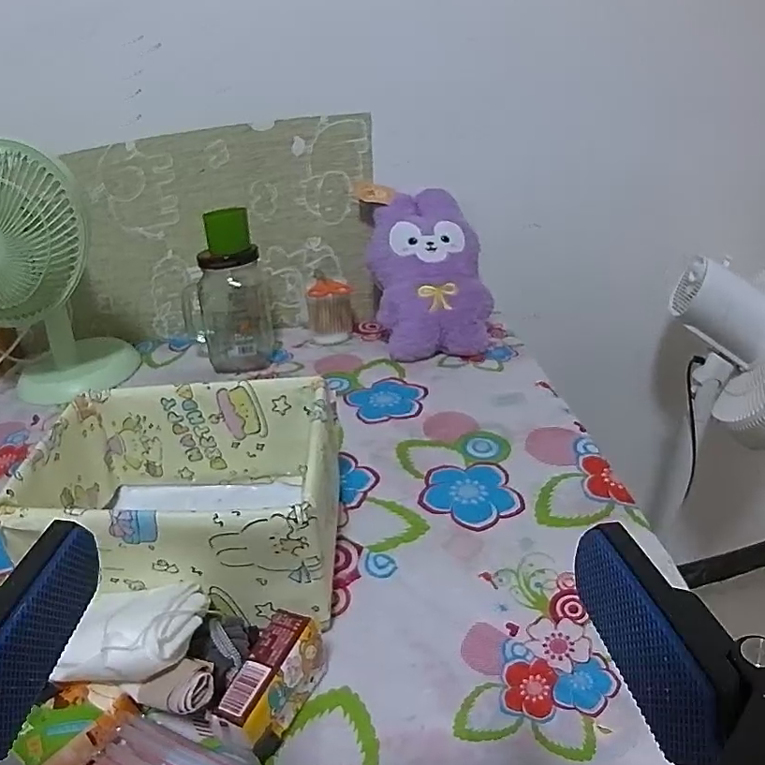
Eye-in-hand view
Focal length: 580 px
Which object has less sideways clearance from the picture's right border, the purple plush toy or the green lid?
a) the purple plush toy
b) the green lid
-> a)
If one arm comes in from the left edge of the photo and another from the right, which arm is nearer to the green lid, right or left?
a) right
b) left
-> b)
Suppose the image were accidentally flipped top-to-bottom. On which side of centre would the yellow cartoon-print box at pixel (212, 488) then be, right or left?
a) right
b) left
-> b)
